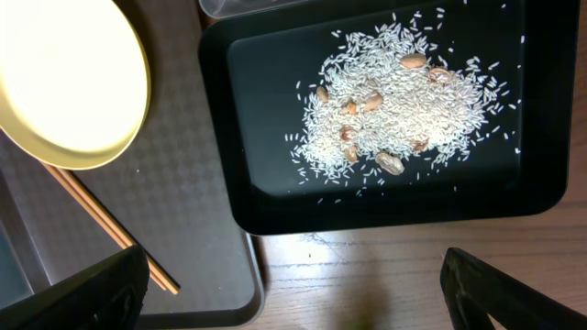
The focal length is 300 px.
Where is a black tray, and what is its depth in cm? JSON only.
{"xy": [266, 49], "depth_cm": 26.7}
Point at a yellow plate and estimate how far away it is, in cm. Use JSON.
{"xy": [76, 83], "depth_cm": 30.0}
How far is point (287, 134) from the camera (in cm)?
28.5
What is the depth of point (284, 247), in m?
0.320
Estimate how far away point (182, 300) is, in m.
0.354
